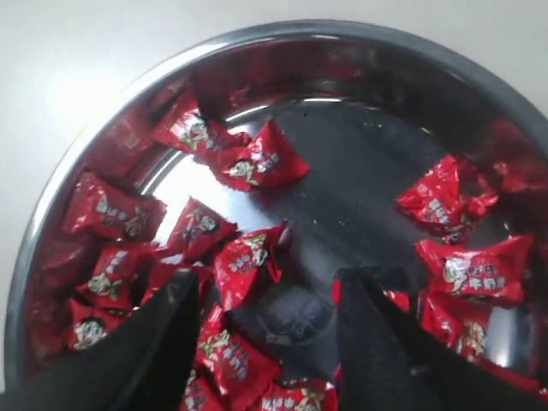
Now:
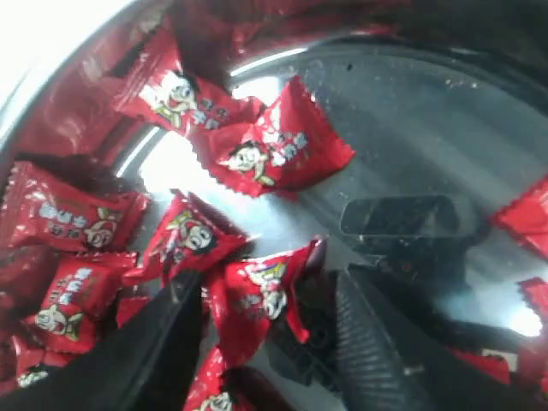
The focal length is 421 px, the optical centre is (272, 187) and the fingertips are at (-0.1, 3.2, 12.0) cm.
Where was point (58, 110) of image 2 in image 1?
[115, 138]
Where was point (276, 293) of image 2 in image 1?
[261, 250]
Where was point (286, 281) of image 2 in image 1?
[267, 243]
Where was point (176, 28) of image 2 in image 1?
[196, 89]
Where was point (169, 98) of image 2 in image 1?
[191, 132]
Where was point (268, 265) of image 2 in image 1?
[255, 234]
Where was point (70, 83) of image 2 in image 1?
[125, 121]
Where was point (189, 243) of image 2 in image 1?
[201, 226]
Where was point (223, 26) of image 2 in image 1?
[223, 90]
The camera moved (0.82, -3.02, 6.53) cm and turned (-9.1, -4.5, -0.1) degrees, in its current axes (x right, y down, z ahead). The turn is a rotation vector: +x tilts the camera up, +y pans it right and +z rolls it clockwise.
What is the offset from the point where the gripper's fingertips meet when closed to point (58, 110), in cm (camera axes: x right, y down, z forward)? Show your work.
Match in image 1: (115, 138)
Lens distortion: small
Without the rotation = (115, 138) rotated by (9.1, 4.5, 0.1) degrees = (148, 70)
Shift in x = 148 - 58 = 90 px
Pixels from centre = 148 - 272 = -124 px
Depth = (focal length * move right - pixels from centre * move ahead) / shift = (421 * 0.82 - (-124) * 6.53) / 90 = (345.22 - (-809.72)) / 90 = 1154.94 / 90 = 12.8 cm
Right of the camera = (x - centre x) * depth / focal length = (58 - 272) * 12.8 / 421 = -6.5 cm
Down from the camera = (y - centre y) * depth / focal length = (110 - 187) * 12.8 / 421 = -2.3 cm
Offset = (right, down, depth) - fingertips = (-6.5, -2.3, 12.8) - (-0.1, 3.2, 12.0) = (-6.4, -5.5, 0.8) cm
Would closing now pinch that exact spot? no
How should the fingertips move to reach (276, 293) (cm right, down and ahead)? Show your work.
Match in image 1: (261, 250)
Lens distortion: small
Without the rotation = (261, 250) rotated by (9.1, 4.5, 0.1) degrees = (294, 183)
Shift in y = 183 - 293 = -110 px
Pixels from centre = 183 - 187 = -4 px
Depth = (focal length * move down - pixels from centre * move ahead) / shift = (421 * (-3.02) - (-4) * 6.53) / (-110) = (-1271.42 - (-26.12)) / (-110) = -1245.3 / (-110) = 11.3 cm
Right of the camera = (x - centre x) * depth / focal length = (276 - 272) * 11.3 / 421 = 0.1 cm
Down from the camera = (y - centre y) * depth / focal length = (293 - 187) * 11.3 / 421 = 2.8 cm
Offset = (right, down, depth) - fingertips = (0.1, 2.8, 11.3) - (-0.1, 3.2, 12.0) = (0.2, -0.4, -0.7) cm
Would closing now pinch that exact spot? yes
